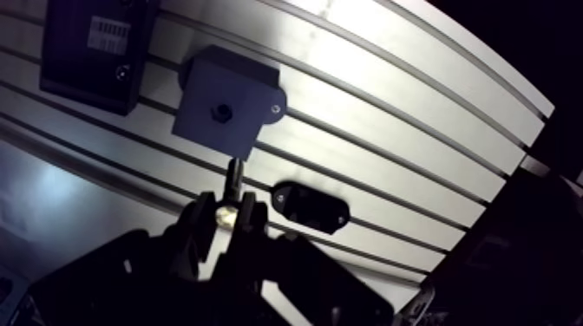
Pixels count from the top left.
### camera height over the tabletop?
It's 33.2 centimeters up.

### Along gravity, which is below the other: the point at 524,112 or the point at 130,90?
The point at 524,112 is lower.

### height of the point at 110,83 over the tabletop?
Its height is 1.9 centimeters.

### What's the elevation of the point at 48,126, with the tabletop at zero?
Its height is 0.0 centimeters.

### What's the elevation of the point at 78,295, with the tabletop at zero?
It's 27.3 centimeters up.

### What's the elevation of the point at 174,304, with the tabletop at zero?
It's 27.7 centimeters up.

